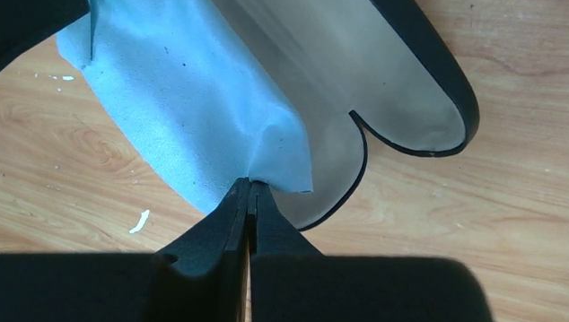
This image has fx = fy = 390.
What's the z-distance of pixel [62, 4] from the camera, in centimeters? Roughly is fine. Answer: 11
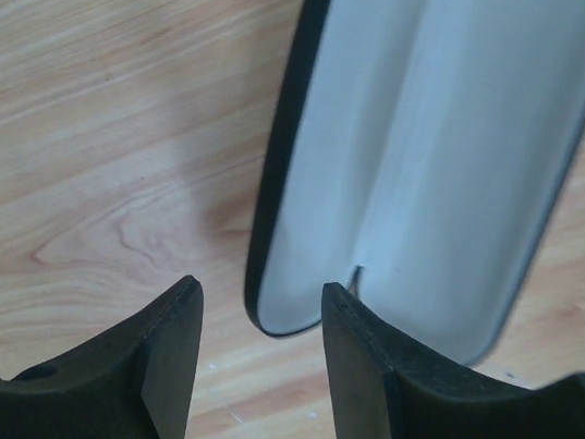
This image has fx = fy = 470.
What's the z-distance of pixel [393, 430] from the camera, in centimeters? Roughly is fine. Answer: 7
